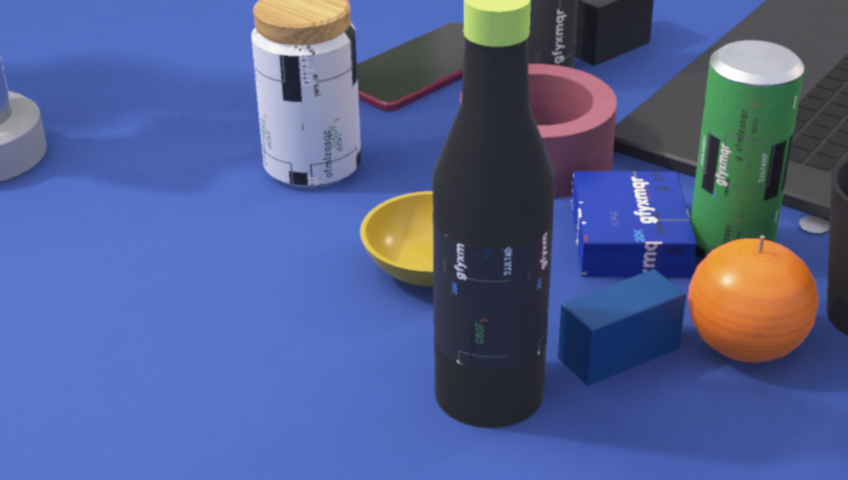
- From the camera, how far is the bottle near (x=492, y=231)? Answer in cm. Roughly is fine. Just the number.
= 62
- From the camera, how far is the can near (x=745, y=143)? Answer in cm. Roughly is fine. Just the number.
= 75
- From the camera, how far is the phone near (x=413, y=69)? Answer in cm. Roughly is fine. Just the number.
= 102
- From the camera, how far is the jar near (x=307, y=90)? Answer in cm. Roughly is fine. Just the number.
= 85
- From the camera, how far is the spot at (x=721, y=277)? Answer in cm. Roughly is fine. Just the number.
= 71
